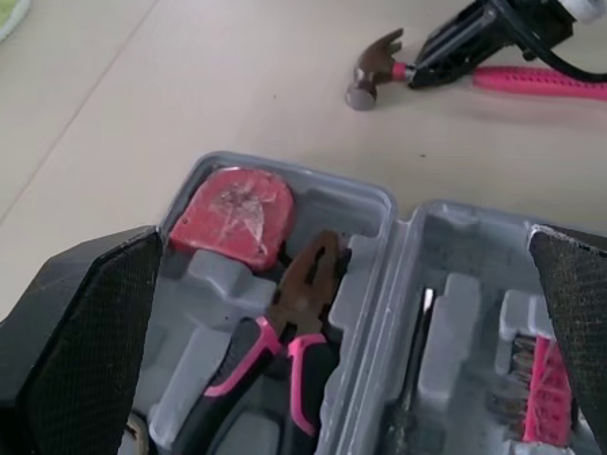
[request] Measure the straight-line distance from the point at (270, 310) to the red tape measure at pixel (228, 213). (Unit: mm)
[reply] Approximately 59 millimeters.
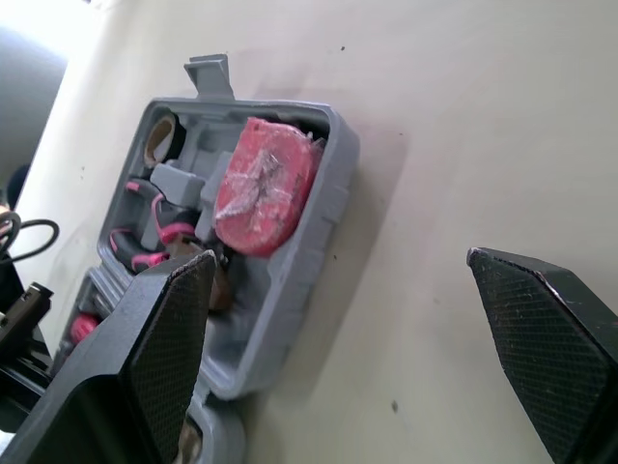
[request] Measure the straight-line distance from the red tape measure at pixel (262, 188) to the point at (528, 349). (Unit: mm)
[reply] Approximately 111 millimeters.
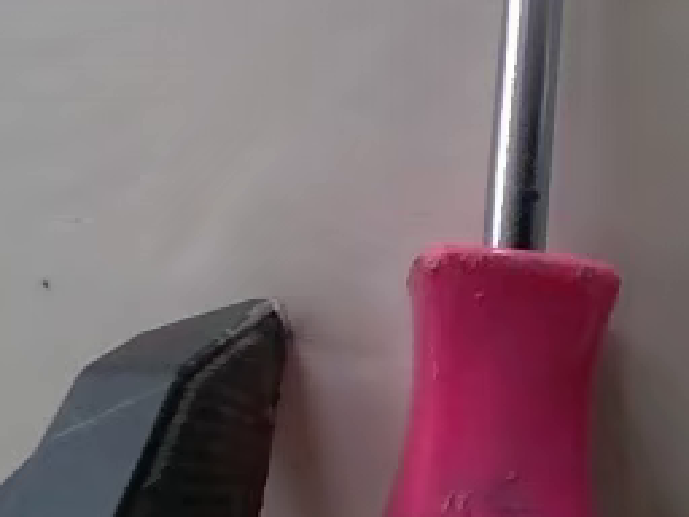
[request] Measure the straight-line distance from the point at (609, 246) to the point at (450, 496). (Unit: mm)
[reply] Approximately 30 millimeters.
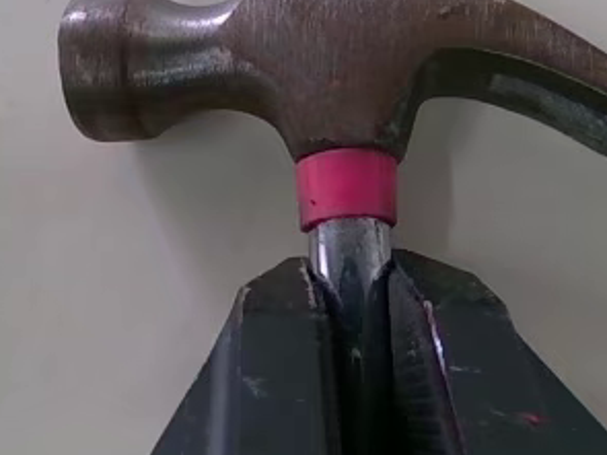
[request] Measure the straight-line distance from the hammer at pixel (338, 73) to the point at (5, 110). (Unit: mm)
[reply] Approximately 52 millimeters.
